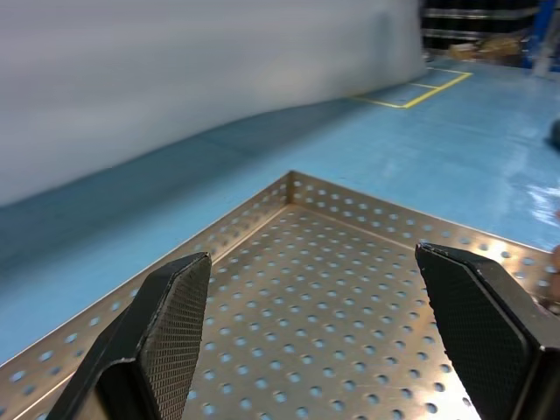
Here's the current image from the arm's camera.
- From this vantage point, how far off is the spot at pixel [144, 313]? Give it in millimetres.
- approximately 68 millimetres
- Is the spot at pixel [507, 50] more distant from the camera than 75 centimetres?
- yes
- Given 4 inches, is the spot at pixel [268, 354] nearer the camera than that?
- no
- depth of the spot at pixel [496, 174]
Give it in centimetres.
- approximately 44.1 centimetres
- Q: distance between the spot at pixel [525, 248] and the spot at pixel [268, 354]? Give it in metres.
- approximately 0.208 metres
